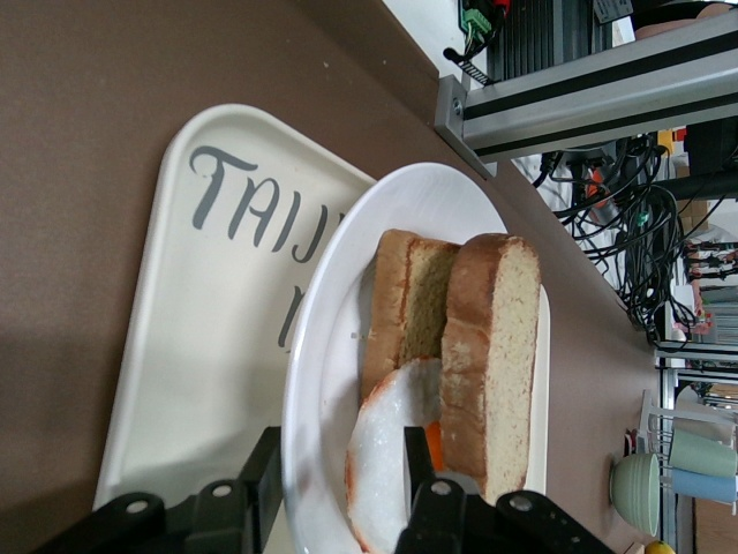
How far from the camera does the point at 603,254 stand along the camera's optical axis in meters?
0.652

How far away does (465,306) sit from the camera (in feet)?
0.579

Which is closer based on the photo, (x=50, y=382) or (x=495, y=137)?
(x=50, y=382)

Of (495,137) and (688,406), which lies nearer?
(495,137)

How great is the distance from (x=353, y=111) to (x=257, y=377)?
0.140 metres

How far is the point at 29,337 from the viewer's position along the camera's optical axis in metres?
0.118

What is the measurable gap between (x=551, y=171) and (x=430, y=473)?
0.397 metres

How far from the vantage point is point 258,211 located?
175mm

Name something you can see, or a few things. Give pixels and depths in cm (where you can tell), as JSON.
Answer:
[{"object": "white egg slice", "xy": [386, 462], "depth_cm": 18.3}, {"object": "plate", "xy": [329, 345]}]

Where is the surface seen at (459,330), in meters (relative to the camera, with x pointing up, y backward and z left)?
(-0.019, -0.174, -0.034)

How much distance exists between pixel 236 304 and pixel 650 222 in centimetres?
79.5

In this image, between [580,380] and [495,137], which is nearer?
[495,137]

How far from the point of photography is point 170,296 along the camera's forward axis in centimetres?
14.6

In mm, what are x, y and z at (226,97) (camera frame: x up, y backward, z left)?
(70, -169, 56)

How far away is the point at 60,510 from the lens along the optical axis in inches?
4.81

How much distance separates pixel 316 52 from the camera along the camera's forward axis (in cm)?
20.8

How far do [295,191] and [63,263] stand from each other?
3.61 inches

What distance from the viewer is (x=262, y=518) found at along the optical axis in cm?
12.8
